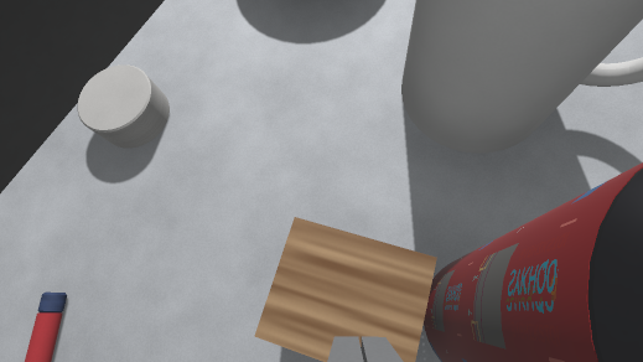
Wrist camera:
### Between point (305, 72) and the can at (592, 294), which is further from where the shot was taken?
point (305, 72)

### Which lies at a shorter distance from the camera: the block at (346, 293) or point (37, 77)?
the block at (346, 293)

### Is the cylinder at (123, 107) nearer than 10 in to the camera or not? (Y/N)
Y

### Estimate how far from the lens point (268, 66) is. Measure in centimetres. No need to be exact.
about 22 cm

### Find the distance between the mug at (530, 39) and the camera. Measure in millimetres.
about 109 mm

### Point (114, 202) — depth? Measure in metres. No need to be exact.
about 0.20 m

